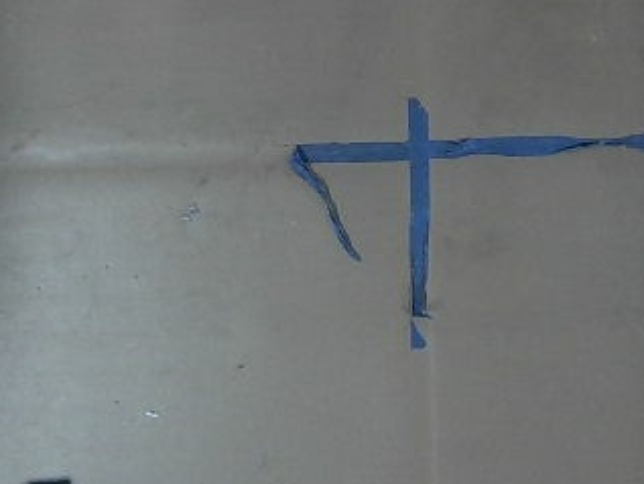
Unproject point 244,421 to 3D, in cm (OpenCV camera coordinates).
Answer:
(-4.0, 9.3, 49.9)

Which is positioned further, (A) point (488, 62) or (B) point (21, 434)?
(B) point (21, 434)

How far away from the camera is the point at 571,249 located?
483 millimetres

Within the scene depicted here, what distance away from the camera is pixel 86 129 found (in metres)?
0.478

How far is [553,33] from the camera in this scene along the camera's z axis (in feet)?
1.531

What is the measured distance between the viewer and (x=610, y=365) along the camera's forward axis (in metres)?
0.491

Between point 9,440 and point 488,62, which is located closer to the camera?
point 488,62

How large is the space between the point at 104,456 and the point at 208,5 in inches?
9.48

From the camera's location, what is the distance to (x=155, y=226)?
485 millimetres

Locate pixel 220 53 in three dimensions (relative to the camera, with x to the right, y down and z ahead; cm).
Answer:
(-5.1, -9.5, 47.1)

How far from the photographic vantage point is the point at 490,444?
0.498m

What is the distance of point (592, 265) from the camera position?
484 millimetres

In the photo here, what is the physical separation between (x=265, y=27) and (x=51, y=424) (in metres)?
0.235

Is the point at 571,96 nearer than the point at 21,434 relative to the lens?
Yes

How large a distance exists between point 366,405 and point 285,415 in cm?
4.2

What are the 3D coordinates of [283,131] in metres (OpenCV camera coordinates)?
(-0.020, -0.056, 0.477)

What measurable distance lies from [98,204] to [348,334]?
0.145 m

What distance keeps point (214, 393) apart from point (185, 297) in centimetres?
5.2

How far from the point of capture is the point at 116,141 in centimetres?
47.9

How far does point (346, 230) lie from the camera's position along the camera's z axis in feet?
1.586

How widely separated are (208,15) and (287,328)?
0.541 feet
